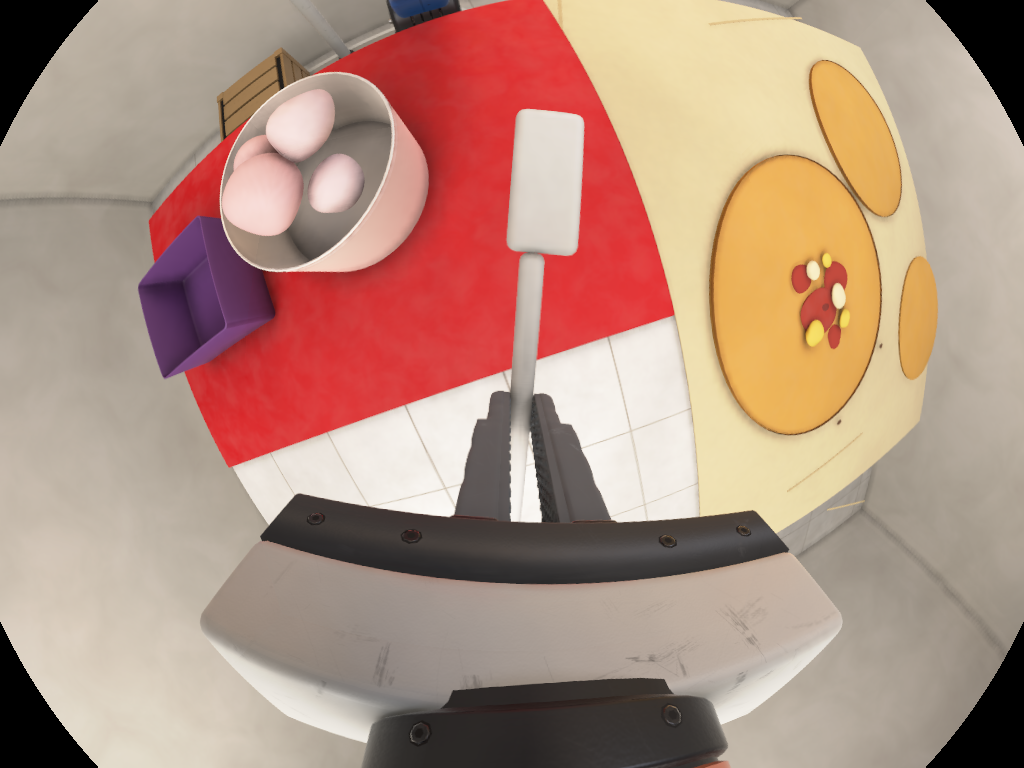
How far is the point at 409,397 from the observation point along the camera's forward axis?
490 mm

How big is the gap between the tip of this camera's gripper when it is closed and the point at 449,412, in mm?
316

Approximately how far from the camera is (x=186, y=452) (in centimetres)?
107.8

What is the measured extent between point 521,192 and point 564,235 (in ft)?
0.110

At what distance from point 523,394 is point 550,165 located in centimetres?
13.3

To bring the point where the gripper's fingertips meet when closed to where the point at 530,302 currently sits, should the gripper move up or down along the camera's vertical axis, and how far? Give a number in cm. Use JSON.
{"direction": "up", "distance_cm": 6.1}

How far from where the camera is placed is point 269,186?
216 millimetres

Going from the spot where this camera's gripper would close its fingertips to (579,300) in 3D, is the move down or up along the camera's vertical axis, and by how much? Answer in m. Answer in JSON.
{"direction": "up", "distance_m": 0.131}

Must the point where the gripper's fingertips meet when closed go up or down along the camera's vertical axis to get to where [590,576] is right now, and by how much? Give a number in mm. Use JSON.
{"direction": "down", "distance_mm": 22}

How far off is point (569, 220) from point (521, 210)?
0.027m

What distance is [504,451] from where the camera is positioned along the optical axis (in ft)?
0.431

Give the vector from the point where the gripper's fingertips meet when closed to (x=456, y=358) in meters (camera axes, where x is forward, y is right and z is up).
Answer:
(0.266, -0.083, 0.052)

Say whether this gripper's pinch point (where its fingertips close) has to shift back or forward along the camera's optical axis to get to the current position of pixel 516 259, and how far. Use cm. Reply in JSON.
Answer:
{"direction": "forward", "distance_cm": 22.7}

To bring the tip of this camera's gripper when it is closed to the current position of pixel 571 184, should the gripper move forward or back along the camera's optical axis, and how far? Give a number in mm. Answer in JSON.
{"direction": "back", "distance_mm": 45}

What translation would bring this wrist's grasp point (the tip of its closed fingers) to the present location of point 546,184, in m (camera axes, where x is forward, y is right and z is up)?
(-0.045, 0.014, 0.125)

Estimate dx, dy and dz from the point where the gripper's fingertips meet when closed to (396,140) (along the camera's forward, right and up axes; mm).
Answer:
(53, -118, 255)

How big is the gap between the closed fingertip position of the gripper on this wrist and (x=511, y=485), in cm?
5.2

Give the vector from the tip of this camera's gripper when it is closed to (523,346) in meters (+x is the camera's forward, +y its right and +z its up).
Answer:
(-0.017, 0.001, 0.037)

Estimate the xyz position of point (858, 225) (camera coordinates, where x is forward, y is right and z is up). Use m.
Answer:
(0.377, 0.710, 0.325)

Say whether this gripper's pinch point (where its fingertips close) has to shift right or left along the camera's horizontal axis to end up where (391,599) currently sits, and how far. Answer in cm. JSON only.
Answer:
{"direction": "left", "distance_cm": 2.6}
